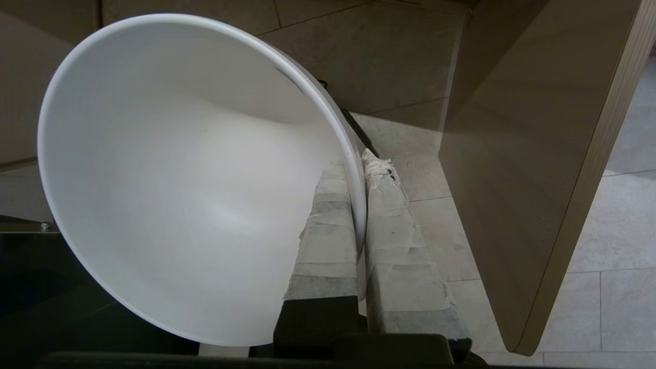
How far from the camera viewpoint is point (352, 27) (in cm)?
108.6

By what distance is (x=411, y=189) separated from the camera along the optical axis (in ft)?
3.899

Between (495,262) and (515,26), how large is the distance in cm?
32.5

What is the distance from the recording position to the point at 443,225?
3.967 ft

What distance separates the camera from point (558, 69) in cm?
30.1

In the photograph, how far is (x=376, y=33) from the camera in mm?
1074

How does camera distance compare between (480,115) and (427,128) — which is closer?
(480,115)

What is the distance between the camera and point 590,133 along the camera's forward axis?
0.238 metres

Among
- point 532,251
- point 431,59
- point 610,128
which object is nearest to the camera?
point 610,128

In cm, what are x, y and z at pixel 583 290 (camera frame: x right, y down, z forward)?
(91.1, 37.2, 116.5)

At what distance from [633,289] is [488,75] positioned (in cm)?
109.4

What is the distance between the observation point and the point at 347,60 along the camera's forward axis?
111.9cm

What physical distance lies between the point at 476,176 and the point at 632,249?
959mm

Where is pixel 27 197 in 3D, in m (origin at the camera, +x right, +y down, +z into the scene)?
(-1.043, 0.039, 1.151)

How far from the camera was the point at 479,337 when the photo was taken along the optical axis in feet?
4.255

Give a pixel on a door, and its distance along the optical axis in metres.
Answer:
(533, 169), 0.325 metres

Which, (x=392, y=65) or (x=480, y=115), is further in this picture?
(x=392, y=65)

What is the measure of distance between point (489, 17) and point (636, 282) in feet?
3.603
